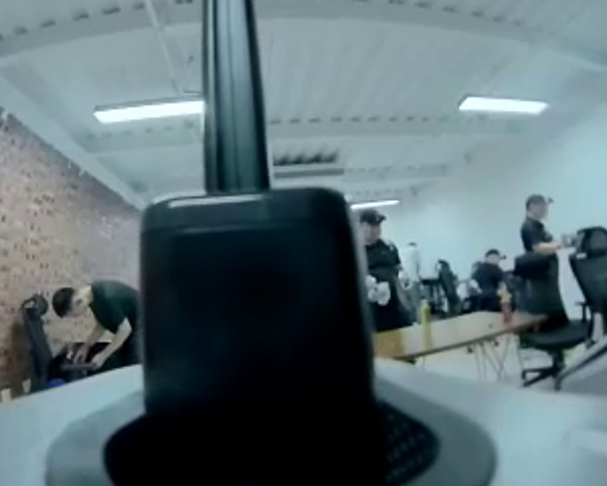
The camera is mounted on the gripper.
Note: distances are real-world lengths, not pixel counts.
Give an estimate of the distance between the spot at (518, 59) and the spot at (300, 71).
About 2.11 metres
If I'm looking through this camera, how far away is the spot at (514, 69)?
About 2.49 metres
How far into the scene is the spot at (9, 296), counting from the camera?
About 1.19 metres
